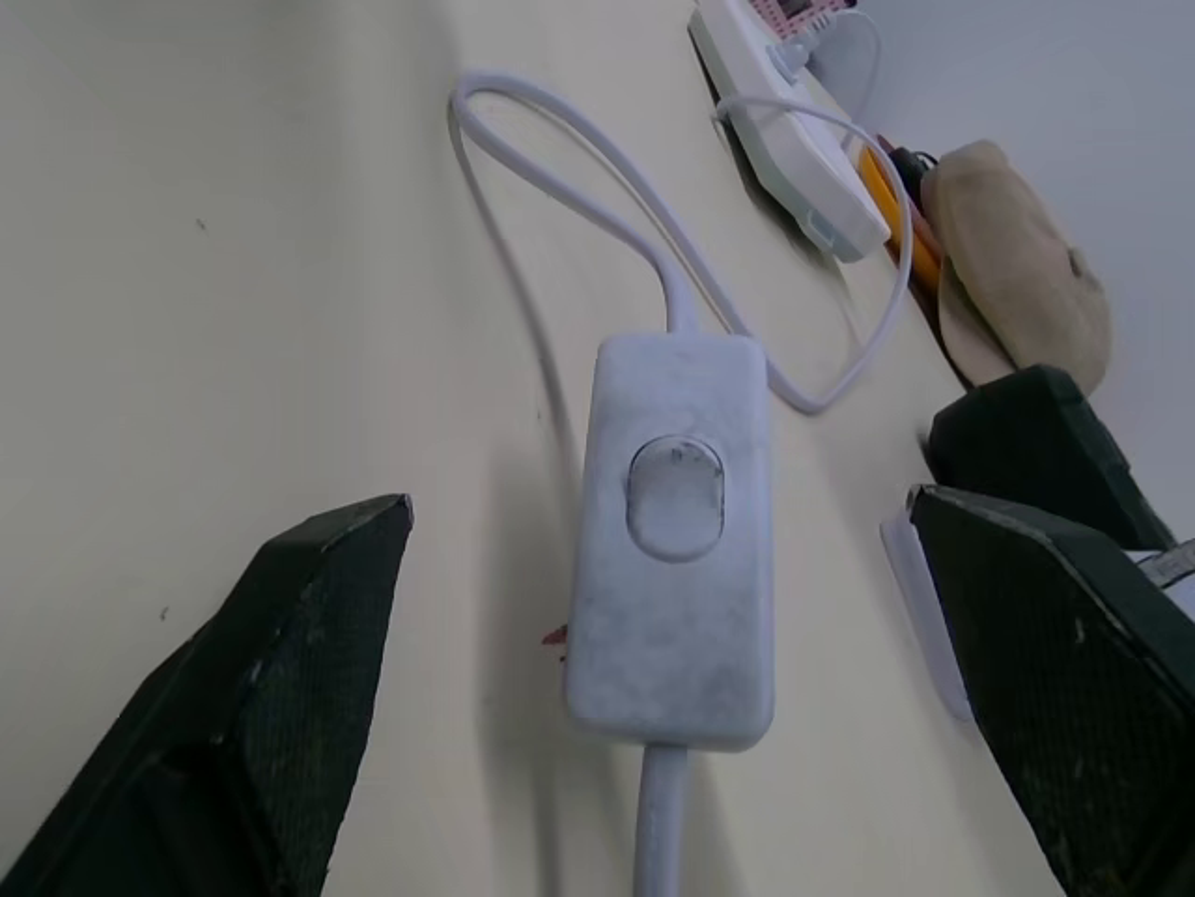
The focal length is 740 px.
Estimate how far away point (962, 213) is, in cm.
47.2
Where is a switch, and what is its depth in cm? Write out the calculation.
Position in the image: (673, 542)
Edge pixels: (628, 498), (723, 498)
Size in pixels = 723 - 628 = 95 px
Actual size: about 1.3 cm
Depth = focal length * actual size / size in pixels = 740 * 1.3 / 95 = 10.1 cm
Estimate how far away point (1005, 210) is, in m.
0.463
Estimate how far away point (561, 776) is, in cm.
11.5
